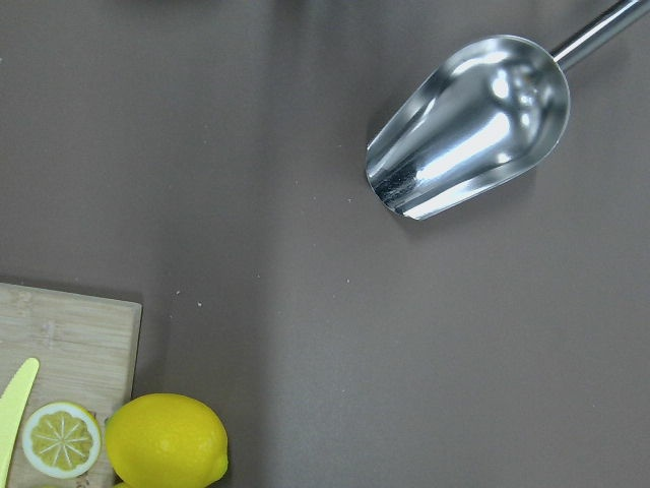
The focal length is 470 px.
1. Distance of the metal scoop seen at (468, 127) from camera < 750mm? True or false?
true
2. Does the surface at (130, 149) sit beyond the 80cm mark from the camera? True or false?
false
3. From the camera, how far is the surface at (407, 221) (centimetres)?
36.6
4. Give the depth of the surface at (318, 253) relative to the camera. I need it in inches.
14.4
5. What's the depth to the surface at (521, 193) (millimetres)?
365
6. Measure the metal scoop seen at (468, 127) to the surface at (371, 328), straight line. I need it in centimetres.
16.8
